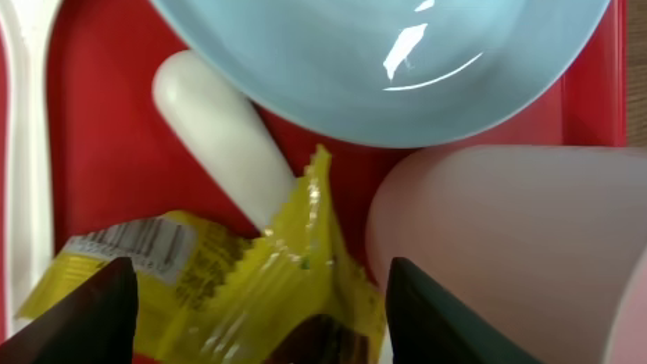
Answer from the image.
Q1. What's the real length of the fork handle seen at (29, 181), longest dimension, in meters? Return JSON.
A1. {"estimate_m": 0.060}

